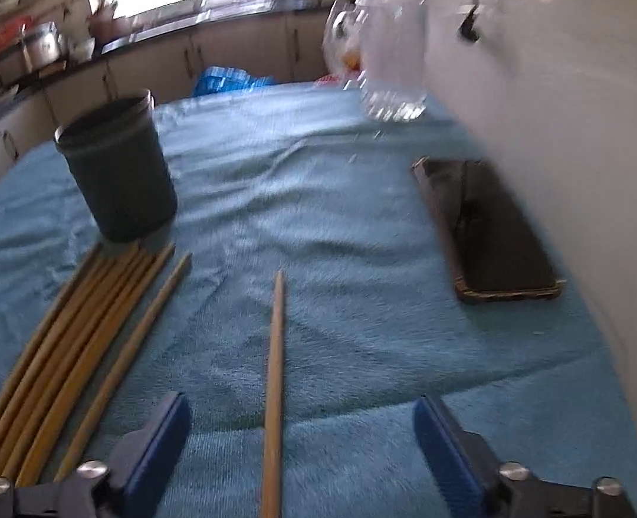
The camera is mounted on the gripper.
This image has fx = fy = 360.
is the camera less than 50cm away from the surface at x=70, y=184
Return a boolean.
true
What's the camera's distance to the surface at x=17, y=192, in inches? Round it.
roughly 15in
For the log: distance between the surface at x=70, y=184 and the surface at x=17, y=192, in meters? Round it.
roughly 0.13m
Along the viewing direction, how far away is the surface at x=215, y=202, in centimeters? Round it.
roughly 29cm
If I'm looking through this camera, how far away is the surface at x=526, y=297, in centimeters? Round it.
roughly 20cm
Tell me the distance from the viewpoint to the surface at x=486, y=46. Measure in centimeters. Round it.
roughly 49cm
